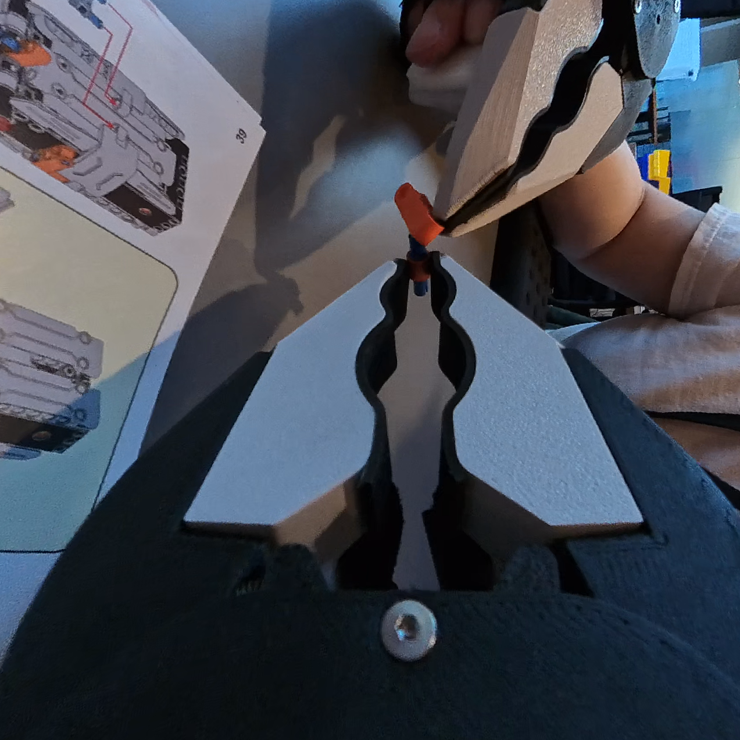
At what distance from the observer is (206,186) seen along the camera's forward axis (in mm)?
132

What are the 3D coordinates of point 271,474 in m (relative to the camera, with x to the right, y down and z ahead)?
(-0.014, 0.015, 0.076)

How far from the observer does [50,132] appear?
0.100 metres

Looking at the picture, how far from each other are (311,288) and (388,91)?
110 mm

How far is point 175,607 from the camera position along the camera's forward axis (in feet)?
0.208

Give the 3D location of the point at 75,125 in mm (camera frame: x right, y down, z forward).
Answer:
(-64, -54, 104)

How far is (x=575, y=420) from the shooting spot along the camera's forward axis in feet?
0.256

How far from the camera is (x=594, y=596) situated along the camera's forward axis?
58 mm

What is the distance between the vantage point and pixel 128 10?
10.9 cm

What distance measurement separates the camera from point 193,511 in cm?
7.3

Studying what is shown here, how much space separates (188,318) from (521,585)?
10.6 centimetres

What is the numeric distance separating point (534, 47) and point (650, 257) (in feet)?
1.102

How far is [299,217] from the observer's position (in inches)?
6.47

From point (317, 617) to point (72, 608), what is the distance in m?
0.031

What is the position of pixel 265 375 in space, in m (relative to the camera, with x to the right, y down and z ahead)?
(-0.019, 0.000, 0.094)

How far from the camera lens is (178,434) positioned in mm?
84

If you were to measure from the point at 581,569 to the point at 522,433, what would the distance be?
22 millimetres

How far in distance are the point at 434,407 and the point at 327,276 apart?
11.4cm
